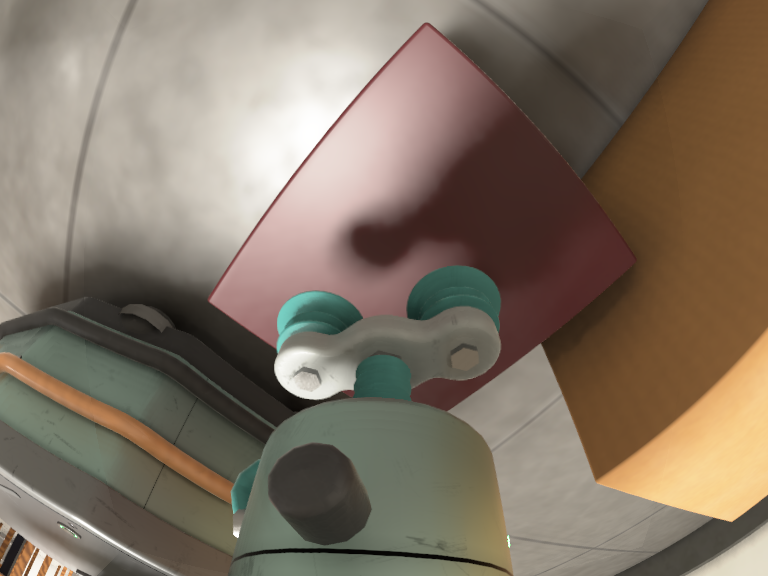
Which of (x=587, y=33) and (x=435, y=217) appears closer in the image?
(x=435, y=217)

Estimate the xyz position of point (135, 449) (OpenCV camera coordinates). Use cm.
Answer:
(-18.7, 12.2, 22.8)

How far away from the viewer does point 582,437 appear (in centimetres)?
17.1

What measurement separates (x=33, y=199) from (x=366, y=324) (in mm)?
474

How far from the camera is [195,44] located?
24.3 cm

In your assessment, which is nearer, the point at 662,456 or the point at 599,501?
the point at 662,456

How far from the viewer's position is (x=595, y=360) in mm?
191

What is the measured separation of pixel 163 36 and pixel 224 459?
14.48 inches

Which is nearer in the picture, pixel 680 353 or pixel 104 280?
pixel 680 353

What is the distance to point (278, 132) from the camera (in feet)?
0.93

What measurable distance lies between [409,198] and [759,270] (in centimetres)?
17.0

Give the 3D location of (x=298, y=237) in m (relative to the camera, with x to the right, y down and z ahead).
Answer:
(-0.041, -0.024, 0.178)

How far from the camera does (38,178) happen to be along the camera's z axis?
0.30 m

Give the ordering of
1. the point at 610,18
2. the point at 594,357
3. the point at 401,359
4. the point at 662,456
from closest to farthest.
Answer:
the point at 401,359 < the point at 662,456 < the point at 594,357 < the point at 610,18

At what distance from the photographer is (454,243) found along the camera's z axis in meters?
0.18

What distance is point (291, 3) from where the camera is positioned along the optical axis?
0.23 meters

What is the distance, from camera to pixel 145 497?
211 mm

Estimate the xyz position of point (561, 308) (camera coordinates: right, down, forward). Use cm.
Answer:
(9.6, 1.1, 19.2)

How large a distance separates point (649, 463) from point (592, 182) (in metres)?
0.22

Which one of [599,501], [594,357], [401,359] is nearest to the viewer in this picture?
[401,359]

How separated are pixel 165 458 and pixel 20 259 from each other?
1.285 ft

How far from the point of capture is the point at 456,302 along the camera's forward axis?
4.42 inches

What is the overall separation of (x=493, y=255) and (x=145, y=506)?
0.932 feet
